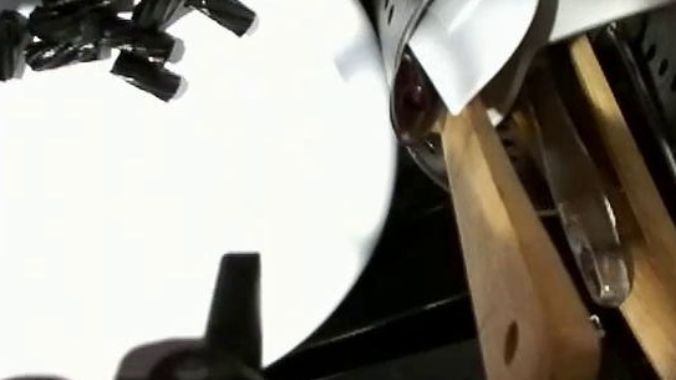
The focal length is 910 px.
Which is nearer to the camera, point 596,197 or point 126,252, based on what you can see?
point 596,197

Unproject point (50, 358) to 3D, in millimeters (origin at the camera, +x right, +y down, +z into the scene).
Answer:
(-153, 90, 483)

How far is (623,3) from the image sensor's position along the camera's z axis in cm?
27.0

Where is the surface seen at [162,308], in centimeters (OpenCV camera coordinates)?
(-9.9, 6.7, 51.2)

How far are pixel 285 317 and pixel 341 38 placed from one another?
16.3 centimetres

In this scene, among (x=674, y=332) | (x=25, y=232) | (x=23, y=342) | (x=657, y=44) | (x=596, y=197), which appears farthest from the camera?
(x=25, y=232)

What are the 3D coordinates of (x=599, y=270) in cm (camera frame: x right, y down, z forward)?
(9.1, 2.8, 32.0)

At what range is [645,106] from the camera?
36.2 centimetres

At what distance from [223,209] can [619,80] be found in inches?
9.74

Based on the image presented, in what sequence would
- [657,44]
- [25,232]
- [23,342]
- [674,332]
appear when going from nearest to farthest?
[674,332] → [657,44] → [23,342] → [25,232]

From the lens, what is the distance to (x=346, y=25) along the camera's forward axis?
0.391m

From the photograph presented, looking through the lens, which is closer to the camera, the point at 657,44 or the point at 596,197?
the point at 596,197

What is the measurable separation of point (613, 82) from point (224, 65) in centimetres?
23.6

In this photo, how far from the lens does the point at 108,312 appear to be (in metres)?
0.512

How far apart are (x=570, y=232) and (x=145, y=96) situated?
11.36 inches

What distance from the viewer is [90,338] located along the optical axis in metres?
0.499

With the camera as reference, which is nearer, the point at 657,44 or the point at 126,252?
the point at 657,44

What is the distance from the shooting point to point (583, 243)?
0.327 m

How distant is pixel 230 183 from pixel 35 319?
0.132 m

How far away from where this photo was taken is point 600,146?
13.75 inches

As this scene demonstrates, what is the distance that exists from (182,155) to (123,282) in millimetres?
82

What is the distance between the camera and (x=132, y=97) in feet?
1.747

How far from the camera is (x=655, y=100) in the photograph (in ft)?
1.217
